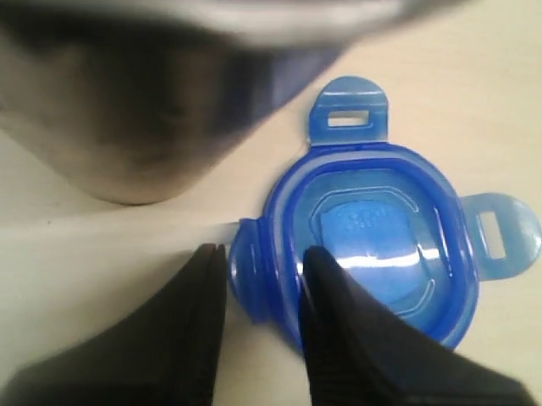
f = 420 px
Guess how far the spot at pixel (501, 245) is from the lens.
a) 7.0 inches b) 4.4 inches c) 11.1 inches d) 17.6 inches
a

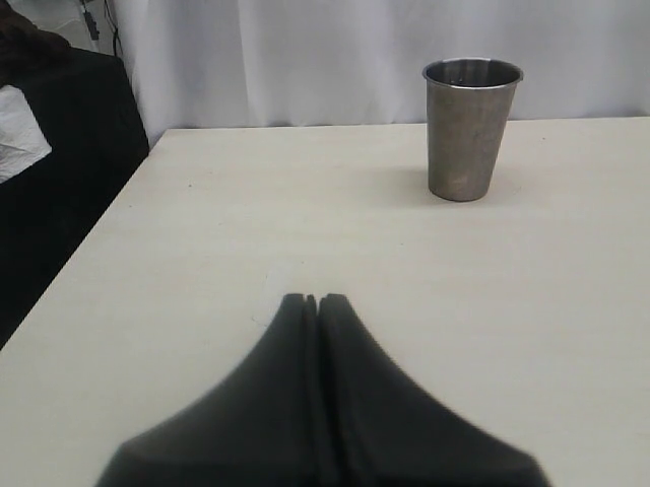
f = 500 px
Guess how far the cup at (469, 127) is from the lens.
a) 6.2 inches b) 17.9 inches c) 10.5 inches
b

